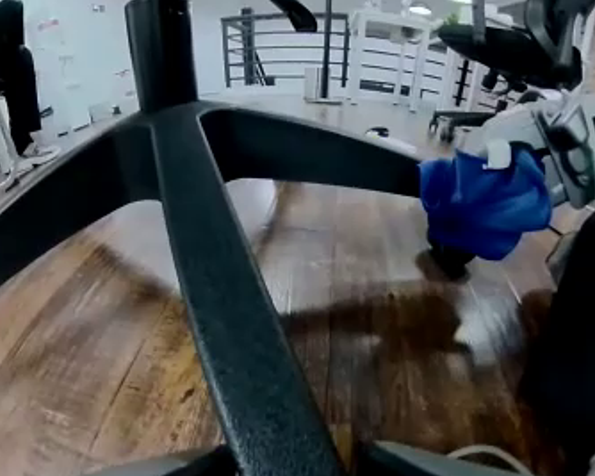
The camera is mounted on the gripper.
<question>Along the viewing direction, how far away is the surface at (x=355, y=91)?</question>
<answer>roughly 264.9 cm</answer>
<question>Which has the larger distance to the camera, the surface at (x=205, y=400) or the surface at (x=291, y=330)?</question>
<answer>the surface at (x=291, y=330)</answer>
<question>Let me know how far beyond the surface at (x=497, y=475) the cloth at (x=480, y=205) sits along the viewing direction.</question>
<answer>roughly 17.4 cm</answer>
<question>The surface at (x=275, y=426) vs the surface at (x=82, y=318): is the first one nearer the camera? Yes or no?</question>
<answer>yes</answer>
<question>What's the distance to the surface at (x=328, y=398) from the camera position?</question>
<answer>roughly 17.1 cm</answer>
